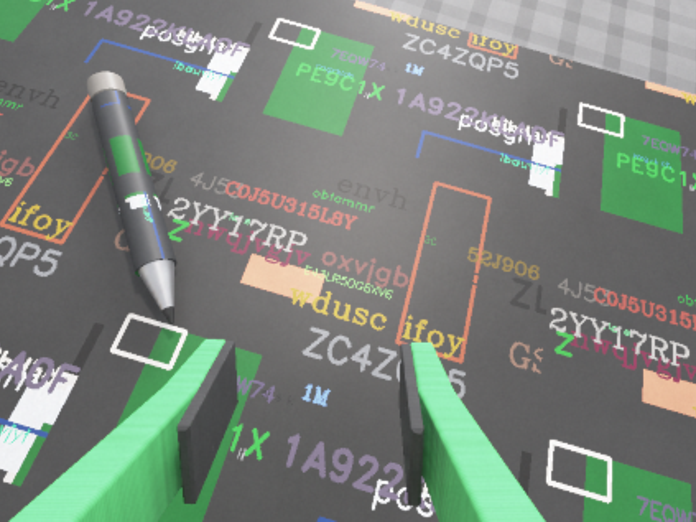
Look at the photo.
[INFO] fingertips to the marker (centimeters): 13.0
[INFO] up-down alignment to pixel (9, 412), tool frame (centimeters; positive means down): 5.1
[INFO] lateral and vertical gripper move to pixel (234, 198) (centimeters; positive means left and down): [4.8, -1.0]
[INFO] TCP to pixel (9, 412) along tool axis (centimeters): 5.6
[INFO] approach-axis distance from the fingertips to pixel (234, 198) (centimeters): 11.7
